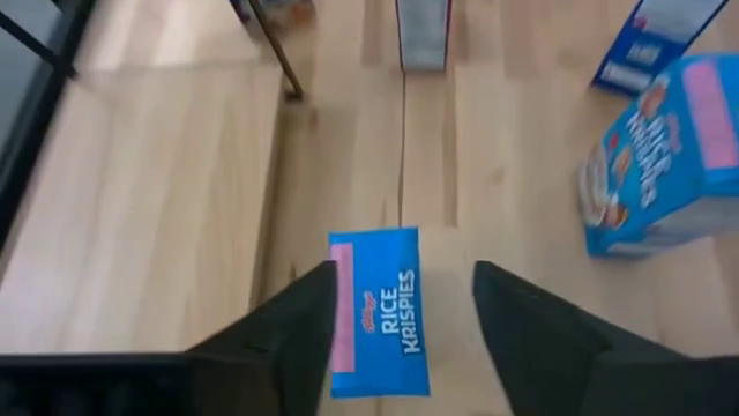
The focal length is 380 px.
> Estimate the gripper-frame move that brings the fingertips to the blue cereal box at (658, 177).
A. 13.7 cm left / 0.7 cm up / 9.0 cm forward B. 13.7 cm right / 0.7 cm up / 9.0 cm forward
B
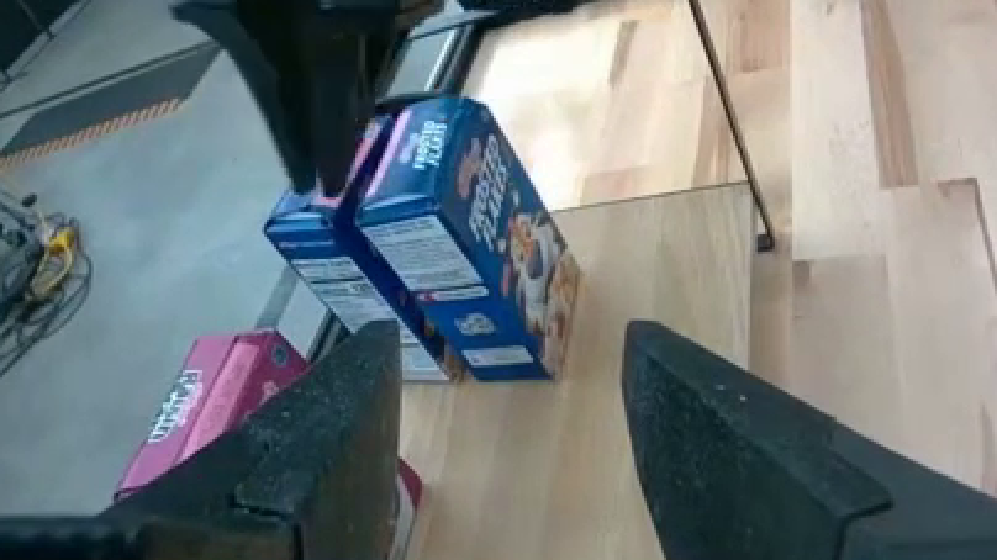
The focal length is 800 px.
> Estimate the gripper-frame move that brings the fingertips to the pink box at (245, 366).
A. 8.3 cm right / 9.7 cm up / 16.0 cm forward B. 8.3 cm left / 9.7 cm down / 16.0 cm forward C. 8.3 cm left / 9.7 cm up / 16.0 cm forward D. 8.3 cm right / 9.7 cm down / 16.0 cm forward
B
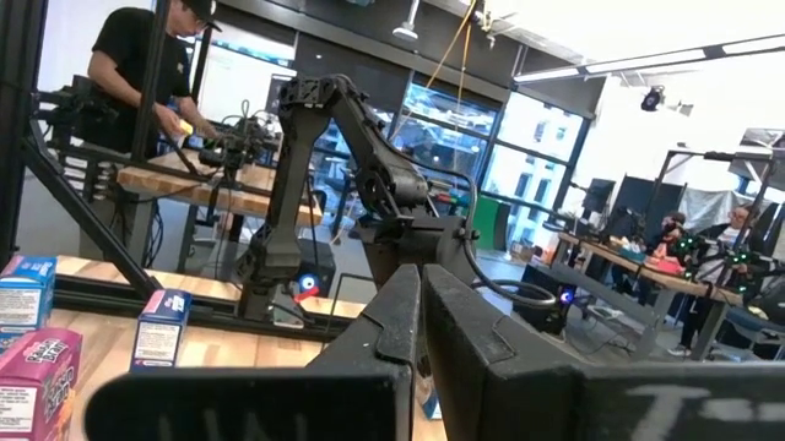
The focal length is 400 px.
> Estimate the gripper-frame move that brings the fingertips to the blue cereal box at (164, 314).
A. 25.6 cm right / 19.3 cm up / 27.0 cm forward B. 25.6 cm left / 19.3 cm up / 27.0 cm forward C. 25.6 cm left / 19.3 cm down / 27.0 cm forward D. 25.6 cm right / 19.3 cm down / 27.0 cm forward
C
